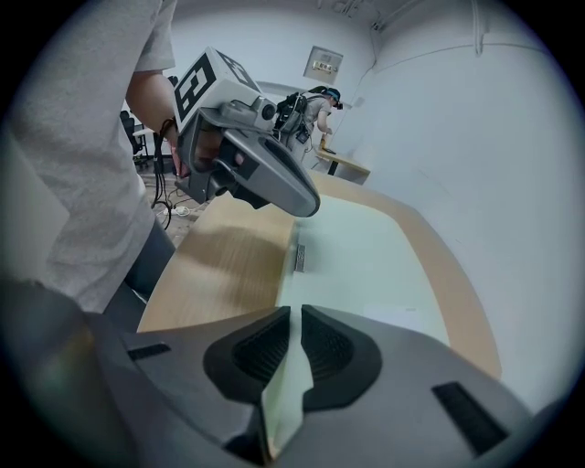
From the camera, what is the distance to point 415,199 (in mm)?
787

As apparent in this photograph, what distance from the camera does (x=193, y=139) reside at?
86mm

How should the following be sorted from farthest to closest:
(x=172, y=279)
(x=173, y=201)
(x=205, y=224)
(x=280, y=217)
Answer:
(x=173, y=201) > (x=280, y=217) > (x=205, y=224) > (x=172, y=279)

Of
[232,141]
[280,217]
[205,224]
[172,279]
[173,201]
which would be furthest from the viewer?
[173,201]

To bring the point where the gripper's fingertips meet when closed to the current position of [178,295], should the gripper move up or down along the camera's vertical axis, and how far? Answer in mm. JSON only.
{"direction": "down", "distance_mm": 23}

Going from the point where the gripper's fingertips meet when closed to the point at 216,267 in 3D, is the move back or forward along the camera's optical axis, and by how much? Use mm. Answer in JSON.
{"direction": "forward", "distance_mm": 72}

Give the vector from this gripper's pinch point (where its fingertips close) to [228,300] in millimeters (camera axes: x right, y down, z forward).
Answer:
(-76, 28, 47)

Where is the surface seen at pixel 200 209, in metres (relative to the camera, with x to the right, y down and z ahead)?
(-1.088, -0.298, 1.393)

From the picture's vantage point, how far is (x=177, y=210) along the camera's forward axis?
127.6 centimetres

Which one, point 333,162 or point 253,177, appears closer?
point 253,177

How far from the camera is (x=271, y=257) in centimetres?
21.7

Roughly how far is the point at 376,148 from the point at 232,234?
174.7 centimetres

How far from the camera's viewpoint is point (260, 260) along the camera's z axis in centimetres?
20.9

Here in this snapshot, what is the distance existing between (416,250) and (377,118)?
70.35 inches

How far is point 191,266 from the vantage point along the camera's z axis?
16.7 cm

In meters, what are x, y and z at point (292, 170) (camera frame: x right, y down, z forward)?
(-0.002, -0.068, 0.136)

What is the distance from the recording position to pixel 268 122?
0.422 feet

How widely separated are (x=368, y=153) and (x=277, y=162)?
5.987ft

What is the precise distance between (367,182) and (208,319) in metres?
1.720

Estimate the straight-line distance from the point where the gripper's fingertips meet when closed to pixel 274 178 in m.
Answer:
0.101

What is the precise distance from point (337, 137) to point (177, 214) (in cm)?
259.0

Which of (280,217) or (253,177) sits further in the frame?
(280,217)

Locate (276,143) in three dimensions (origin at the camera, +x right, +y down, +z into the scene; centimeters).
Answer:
(-2.1, -10.6, 14.0)

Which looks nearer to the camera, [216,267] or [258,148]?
[258,148]

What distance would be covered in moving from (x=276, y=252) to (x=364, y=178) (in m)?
1.672

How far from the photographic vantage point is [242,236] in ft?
0.759

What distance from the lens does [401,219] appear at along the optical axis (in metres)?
0.520
